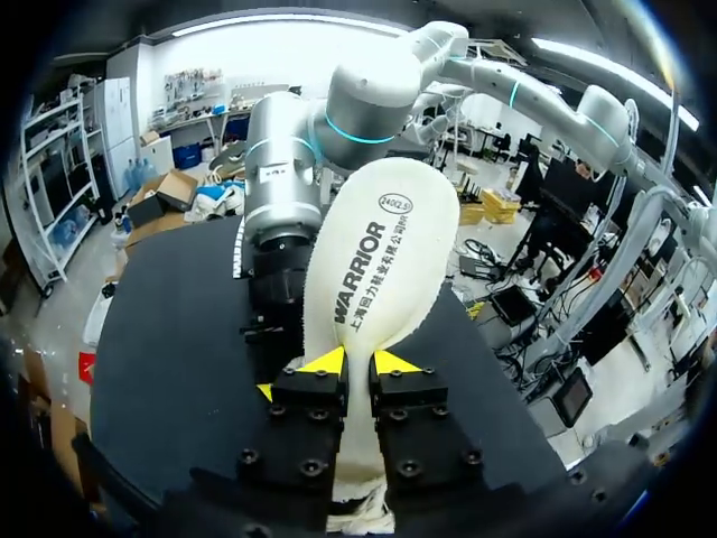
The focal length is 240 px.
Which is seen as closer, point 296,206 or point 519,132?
point 296,206

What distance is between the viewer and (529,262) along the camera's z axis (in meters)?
1.748

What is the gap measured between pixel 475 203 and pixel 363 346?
2401 mm

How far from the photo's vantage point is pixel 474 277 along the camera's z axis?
1632 millimetres

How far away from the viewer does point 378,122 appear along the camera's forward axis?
23.1 cm

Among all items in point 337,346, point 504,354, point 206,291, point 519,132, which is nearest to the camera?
point 337,346

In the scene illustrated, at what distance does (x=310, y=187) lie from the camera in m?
0.264

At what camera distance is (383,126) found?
236 millimetres

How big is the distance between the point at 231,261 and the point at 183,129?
14.765 ft

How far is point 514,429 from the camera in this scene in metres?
0.218

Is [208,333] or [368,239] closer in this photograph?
[368,239]

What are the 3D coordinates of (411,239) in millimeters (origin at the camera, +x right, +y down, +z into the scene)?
(24, -11, 109)

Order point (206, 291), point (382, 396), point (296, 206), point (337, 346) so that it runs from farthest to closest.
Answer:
point (206, 291)
point (296, 206)
point (337, 346)
point (382, 396)

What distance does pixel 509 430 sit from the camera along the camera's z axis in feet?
0.716

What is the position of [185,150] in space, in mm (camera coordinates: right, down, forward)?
(-3040, -1956, 2917)

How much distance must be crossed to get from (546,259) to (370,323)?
7.675ft

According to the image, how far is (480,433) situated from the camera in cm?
22.2

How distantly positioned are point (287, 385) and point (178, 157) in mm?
4601

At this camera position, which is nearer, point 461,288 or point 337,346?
point 337,346

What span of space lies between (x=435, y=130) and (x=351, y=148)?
1638 mm

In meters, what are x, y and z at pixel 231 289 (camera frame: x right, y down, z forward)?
(-0.220, 0.045, 0.359)

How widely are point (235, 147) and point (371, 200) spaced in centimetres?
128.9

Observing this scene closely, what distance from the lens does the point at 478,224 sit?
2.285m
